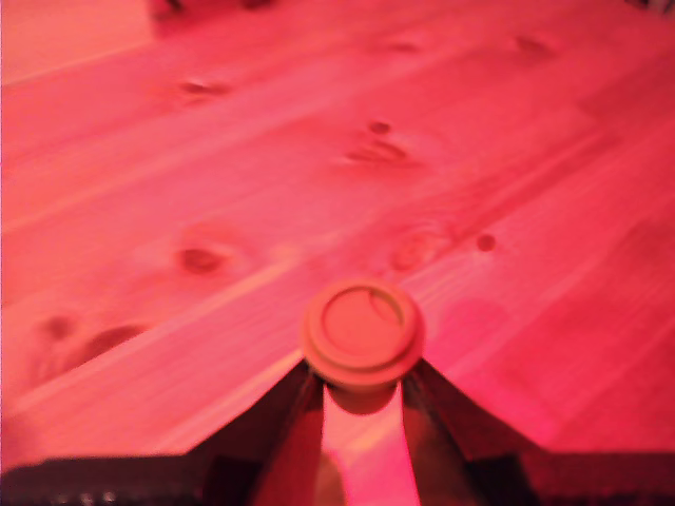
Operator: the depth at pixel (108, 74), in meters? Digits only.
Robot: 0.331
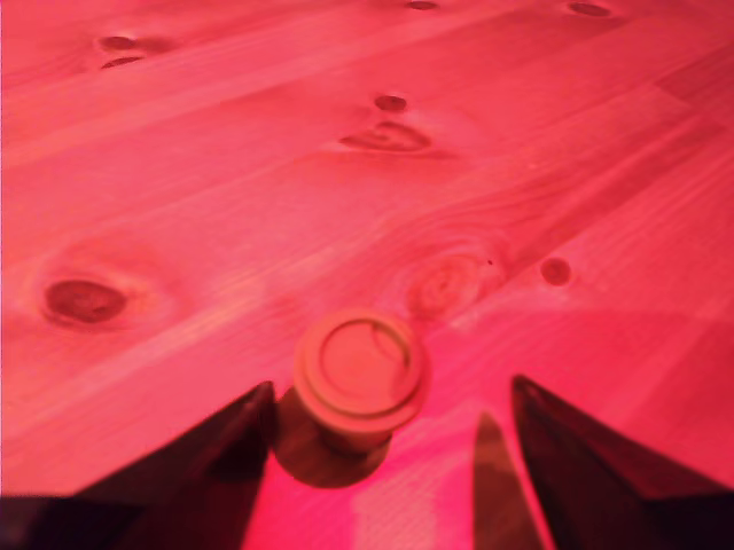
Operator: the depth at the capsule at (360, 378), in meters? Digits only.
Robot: 0.111
